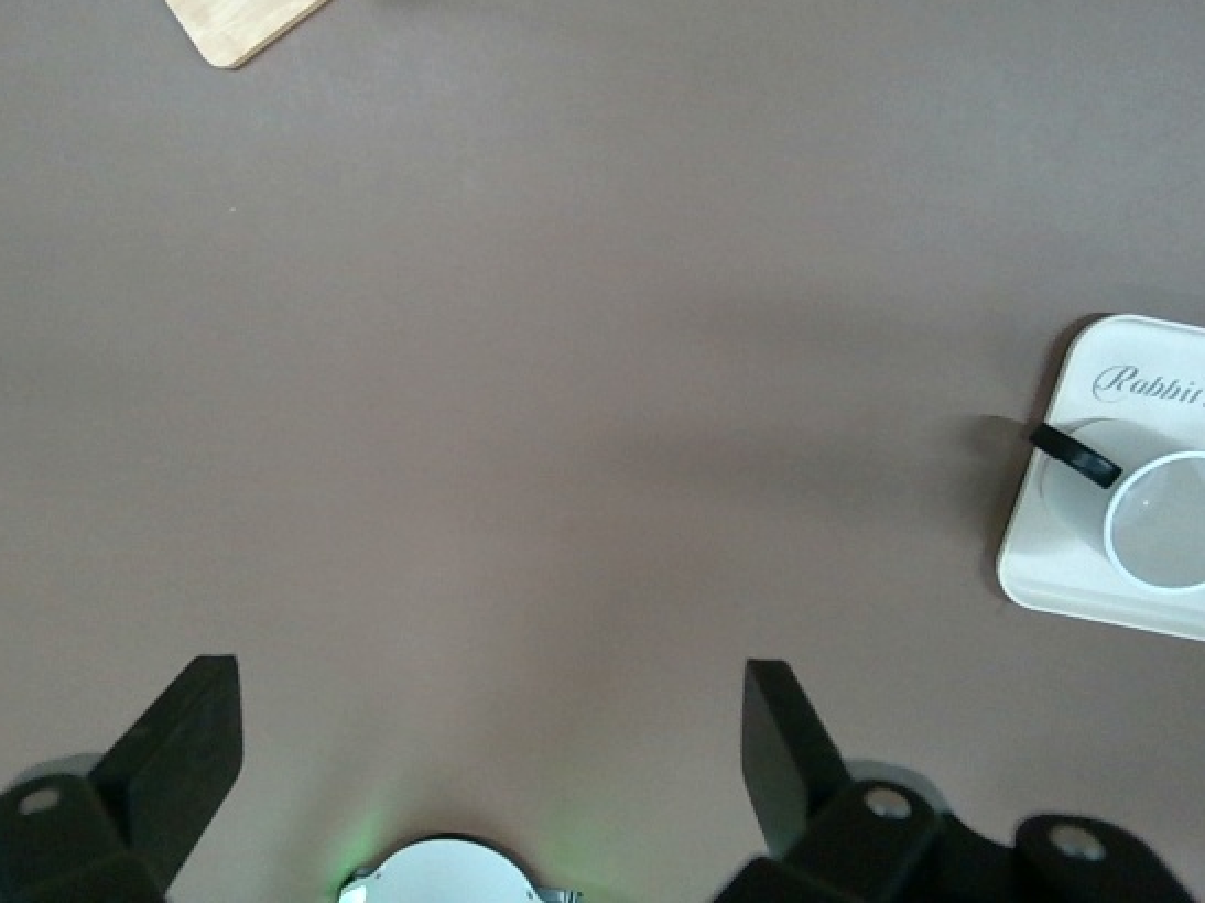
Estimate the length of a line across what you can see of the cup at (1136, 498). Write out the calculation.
True size: about 10.7 cm
Endpoints: (1136, 426), (1136, 584)
Apparent size = 584 - 426 = 158 px
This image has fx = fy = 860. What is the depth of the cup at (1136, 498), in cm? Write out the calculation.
Distance from the camera = focal length * true size / apparent size = 860 * 10.7 / 158 = 58.2 cm
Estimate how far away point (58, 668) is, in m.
0.67
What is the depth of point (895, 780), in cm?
10.9
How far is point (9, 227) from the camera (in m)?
0.59
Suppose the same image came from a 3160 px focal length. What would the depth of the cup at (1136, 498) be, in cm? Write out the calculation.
Distance from the camera = focal length * true size / apparent size = 3160 * 10.7 / 158 = 214.0 cm
